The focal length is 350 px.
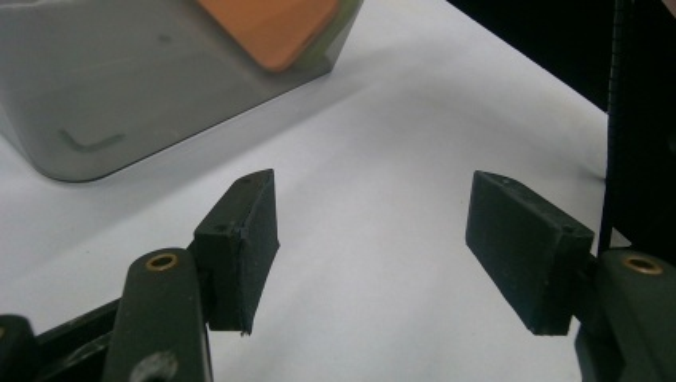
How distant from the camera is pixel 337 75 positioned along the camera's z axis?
11.70 inches

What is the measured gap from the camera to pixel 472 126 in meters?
0.329

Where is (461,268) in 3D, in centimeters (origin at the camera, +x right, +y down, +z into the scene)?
(7.9, 4.9, 22.2)

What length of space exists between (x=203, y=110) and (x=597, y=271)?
0.635 feet

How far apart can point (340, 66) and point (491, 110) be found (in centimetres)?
16.9

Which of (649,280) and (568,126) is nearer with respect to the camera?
(649,280)

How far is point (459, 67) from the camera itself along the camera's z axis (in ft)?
1.284

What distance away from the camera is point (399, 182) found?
0.812 ft

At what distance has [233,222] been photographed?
0.074 metres

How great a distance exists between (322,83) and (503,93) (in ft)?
0.756

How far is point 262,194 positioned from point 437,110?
26.9 cm

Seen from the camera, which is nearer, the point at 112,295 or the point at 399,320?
the point at 112,295

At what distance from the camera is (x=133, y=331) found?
5.2cm

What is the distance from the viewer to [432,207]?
0.245 meters

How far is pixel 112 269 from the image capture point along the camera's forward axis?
149mm

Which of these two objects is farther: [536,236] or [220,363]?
[220,363]

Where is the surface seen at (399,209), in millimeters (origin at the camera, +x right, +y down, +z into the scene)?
(41, 12, 232)
